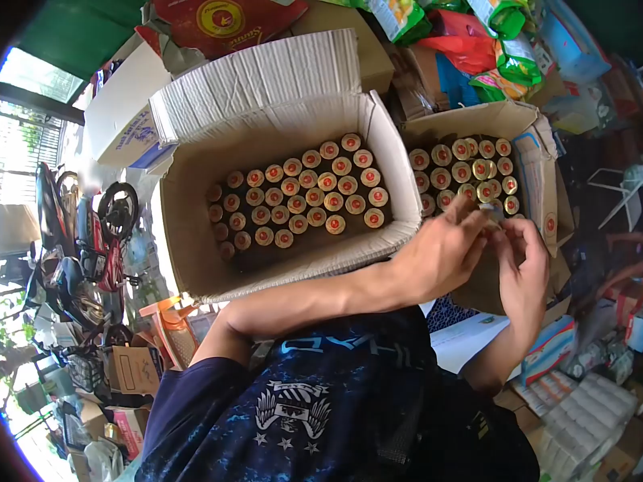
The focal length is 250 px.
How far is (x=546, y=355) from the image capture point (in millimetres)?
980

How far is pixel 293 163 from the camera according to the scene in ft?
2.01

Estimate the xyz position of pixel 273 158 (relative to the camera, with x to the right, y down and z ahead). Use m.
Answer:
(-0.126, -0.211, 0.605)

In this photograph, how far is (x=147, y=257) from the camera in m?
1.76

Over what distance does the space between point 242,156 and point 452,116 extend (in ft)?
1.61

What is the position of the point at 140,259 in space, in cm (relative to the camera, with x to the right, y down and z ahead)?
(-162.4, 16.3, 176.9)

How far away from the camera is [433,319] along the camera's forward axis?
1.36m

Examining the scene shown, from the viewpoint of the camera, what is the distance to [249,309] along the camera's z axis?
287 millimetres

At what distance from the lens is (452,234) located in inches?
8.42

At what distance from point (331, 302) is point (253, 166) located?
47.2cm

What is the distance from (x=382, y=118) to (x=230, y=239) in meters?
0.47

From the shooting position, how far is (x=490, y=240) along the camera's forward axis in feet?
0.81

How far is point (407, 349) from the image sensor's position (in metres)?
0.27

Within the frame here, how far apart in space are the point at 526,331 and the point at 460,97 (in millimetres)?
516

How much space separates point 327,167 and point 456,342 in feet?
3.69

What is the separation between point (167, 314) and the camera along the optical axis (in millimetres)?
1216

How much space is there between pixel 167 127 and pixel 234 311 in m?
0.41

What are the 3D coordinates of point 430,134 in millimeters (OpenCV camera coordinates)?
(238, -239, 477)
